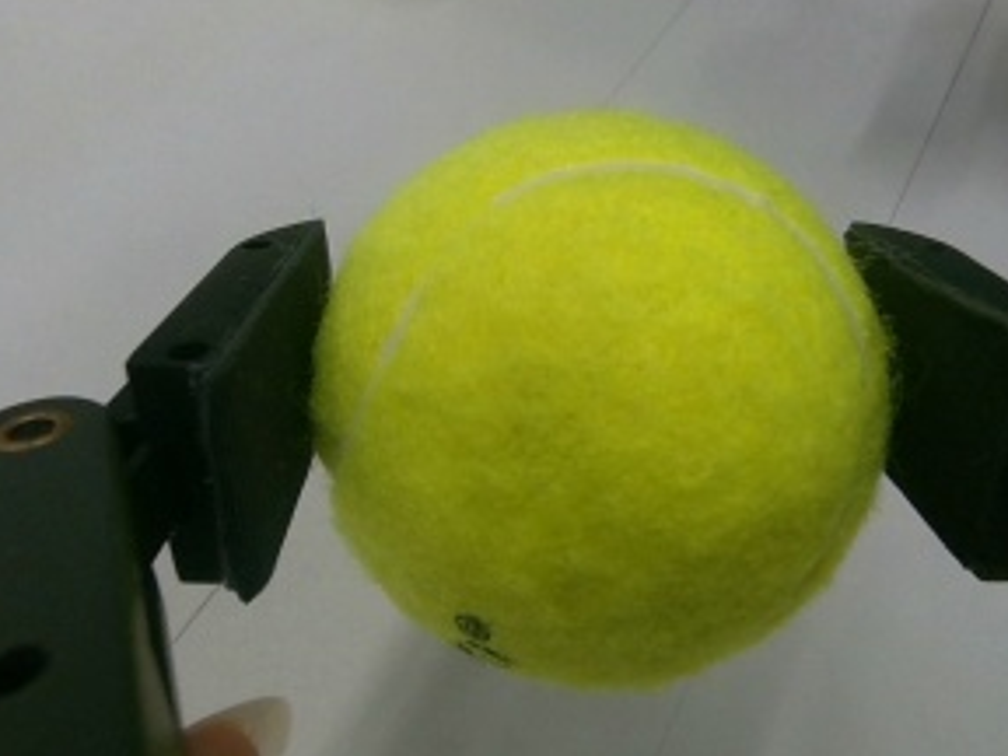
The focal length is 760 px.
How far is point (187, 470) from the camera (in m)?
0.075
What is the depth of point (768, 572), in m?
0.061
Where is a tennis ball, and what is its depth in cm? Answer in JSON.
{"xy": [600, 365], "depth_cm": 5.5}
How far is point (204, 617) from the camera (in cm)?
15.0
